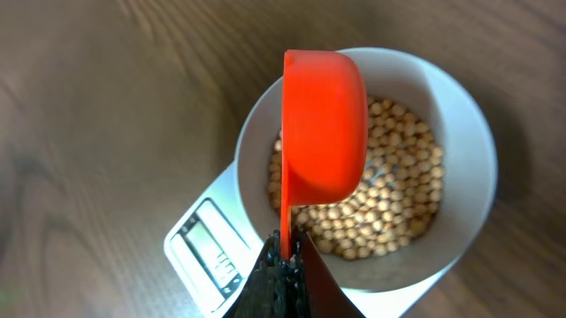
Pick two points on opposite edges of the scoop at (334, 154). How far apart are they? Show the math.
Physical size ≈ 2.8 cm
Edge pixels: (282, 154), (364, 155)
Size in pixels = √((364 - 282)² + (155 - 154)²) = 82 px
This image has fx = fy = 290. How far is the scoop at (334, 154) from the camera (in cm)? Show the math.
Depth = focal length · physical size / size in pixels = 290 · 2.8 / 82 = 9.9 cm
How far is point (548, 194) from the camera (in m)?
0.178
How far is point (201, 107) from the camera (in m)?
0.279
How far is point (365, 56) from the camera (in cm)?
14.9
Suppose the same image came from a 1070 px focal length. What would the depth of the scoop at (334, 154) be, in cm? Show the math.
Depth = focal length · physical size / size in pixels = 1070 · 2.8 / 82 = 36.5 cm
